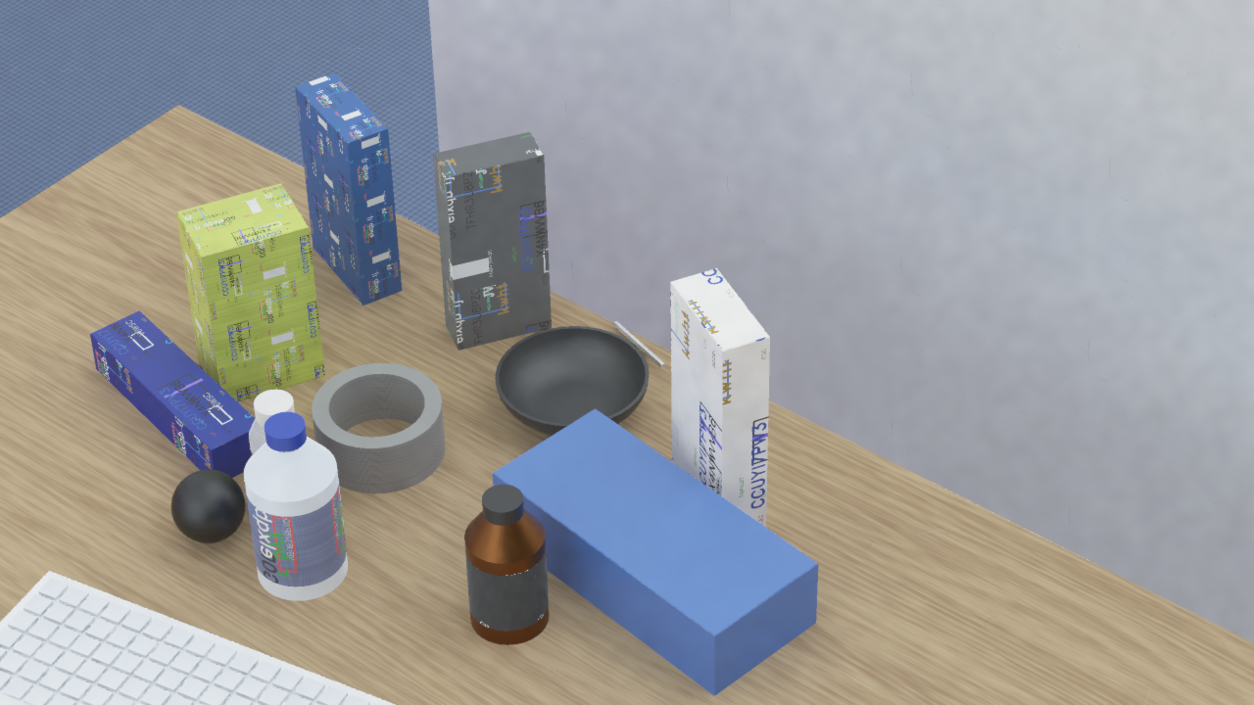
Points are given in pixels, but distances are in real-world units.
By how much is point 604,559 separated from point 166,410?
40.5cm

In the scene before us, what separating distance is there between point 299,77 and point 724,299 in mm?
1859

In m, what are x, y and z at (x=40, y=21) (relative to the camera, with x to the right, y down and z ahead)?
(-0.822, -0.465, 3.966)

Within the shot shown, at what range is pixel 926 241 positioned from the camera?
261.3 cm

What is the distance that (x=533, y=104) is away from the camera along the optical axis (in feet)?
9.44

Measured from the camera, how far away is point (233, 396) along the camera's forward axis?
2.31 metres

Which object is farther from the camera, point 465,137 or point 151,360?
point 465,137

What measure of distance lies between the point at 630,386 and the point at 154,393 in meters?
0.38

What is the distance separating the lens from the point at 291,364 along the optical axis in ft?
7.59

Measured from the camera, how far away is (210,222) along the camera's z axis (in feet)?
7.35

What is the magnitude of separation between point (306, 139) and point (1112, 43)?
67.7cm

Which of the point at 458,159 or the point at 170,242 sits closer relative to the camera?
the point at 458,159

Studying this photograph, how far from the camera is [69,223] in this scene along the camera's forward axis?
250.1 centimetres

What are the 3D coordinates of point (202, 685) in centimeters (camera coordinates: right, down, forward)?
(-30.7, 24.1, 204.8)

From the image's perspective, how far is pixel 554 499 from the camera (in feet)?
6.97

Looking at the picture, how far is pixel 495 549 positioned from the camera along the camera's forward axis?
2043mm

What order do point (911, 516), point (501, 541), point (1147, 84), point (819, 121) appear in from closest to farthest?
point (501, 541)
point (911, 516)
point (1147, 84)
point (819, 121)
